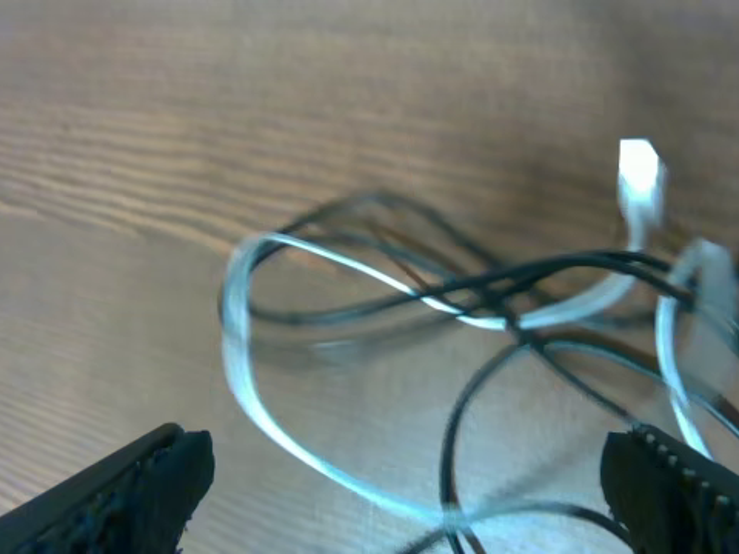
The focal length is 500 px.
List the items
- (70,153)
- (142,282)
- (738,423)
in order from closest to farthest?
1. (738,423)
2. (142,282)
3. (70,153)

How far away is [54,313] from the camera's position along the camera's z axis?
0.336m

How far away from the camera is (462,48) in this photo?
27.5 cm

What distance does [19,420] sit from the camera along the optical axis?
0.330 metres

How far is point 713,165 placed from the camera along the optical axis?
0.223m

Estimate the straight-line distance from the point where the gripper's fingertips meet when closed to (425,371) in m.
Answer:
0.159

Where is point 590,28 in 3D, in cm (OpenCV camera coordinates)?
(11.7, -13.1, 25.3)

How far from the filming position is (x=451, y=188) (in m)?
0.263

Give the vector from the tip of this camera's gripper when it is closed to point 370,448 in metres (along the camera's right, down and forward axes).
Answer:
(-0.006, 0.053, 0.159)

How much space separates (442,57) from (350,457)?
0.223 meters

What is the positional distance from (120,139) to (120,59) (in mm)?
61

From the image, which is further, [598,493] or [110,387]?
[110,387]

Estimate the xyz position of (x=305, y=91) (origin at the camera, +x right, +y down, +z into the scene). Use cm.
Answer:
(-3.8, -11.1, 30.4)

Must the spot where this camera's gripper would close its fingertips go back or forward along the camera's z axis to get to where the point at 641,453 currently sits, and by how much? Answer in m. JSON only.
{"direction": "back", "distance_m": 0.017}

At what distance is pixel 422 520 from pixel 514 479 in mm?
49

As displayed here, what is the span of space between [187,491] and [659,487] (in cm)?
7.6

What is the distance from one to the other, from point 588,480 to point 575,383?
0.043 meters

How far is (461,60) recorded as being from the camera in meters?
0.274

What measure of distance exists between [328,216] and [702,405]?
20.7 cm

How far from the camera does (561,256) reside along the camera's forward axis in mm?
239

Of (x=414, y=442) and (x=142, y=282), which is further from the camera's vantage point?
(x=142, y=282)

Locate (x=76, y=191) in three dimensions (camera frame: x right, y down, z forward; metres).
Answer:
(-0.195, -0.057, 0.348)

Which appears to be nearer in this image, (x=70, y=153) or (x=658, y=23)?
(x=658, y=23)

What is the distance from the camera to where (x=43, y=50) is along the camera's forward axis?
15.10 inches

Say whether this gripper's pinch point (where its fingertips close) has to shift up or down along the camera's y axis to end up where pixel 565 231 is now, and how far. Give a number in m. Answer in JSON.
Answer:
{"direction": "up", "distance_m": 0.056}

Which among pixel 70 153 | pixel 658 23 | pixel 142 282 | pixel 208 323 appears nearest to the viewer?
pixel 658 23

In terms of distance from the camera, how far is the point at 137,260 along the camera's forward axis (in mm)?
322
